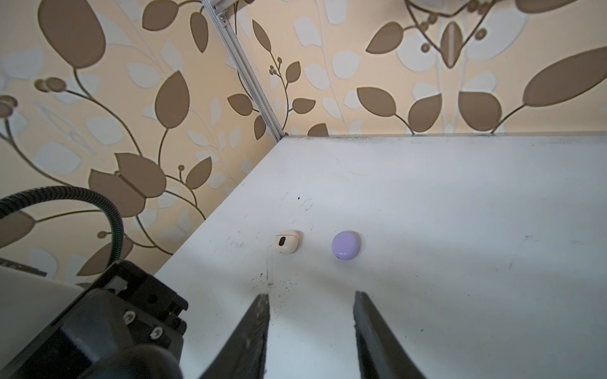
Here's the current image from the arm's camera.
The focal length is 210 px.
Which one is closer up, the white case near (x=286, y=242) or point (x=544, y=362)?
Answer:
Point (x=544, y=362).
depth of point (x=243, y=267)
Answer:
About 44.8 cm.
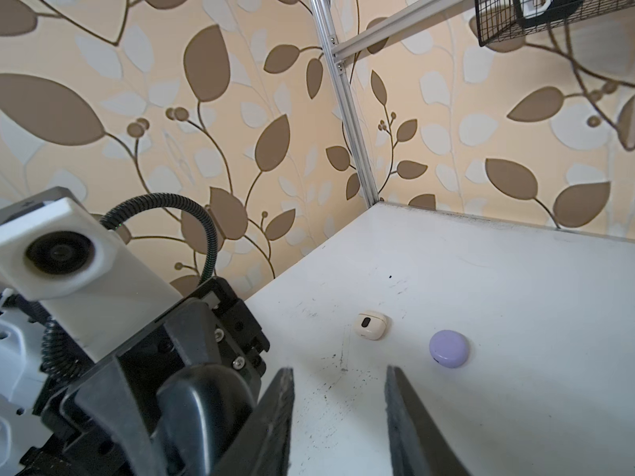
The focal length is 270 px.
Which one is closer up, point (x=165, y=371) or the cream-white case near (x=371, y=325)?
Answer:
Point (x=165, y=371).
depth of point (x=45, y=34)
Answer:
About 47.3 cm.
